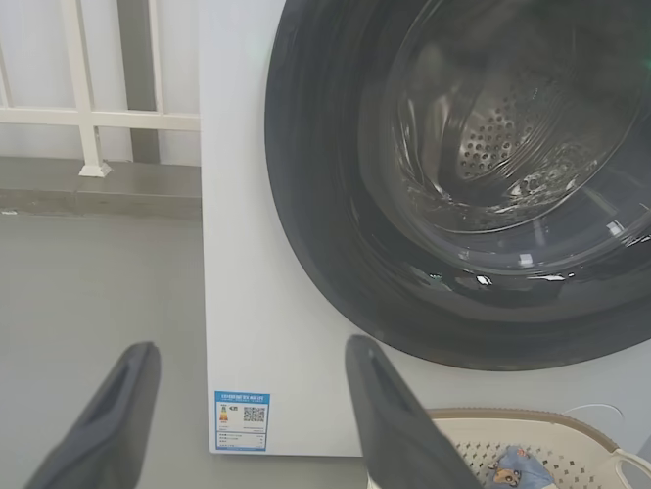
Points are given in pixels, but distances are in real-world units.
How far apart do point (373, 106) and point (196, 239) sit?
33.99 inches

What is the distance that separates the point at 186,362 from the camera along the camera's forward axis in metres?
0.786

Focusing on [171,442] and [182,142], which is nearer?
[171,442]

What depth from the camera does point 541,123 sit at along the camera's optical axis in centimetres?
50.1

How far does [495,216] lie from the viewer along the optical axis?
1.759 feet

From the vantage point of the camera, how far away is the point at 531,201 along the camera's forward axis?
53.6 centimetres

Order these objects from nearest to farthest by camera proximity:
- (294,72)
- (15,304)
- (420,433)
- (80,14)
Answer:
1. (420,433)
2. (294,72)
3. (15,304)
4. (80,14)

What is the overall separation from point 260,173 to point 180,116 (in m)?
0.981

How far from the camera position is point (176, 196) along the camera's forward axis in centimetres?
126.0

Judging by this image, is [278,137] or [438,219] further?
[438,219]

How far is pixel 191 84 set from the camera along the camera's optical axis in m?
1.332

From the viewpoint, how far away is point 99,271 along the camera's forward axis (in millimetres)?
1022

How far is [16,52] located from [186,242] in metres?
0.675

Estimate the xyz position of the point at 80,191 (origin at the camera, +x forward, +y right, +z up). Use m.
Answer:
(1.234, -0.655, 0.143)

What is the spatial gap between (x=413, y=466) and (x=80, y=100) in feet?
4.672

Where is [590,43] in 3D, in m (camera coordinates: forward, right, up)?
(0.459, 0.227, 0.172)

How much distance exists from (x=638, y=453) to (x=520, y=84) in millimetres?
606

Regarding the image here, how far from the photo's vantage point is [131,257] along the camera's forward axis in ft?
3.589

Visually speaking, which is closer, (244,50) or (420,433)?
(420,433)

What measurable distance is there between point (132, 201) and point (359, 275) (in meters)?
0.976

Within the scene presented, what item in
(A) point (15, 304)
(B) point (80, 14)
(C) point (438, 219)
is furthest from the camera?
(B) point (80, 14)

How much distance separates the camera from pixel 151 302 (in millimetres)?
939

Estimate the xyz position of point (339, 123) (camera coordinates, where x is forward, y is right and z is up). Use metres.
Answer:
(0.415, 0.010, 0.098)
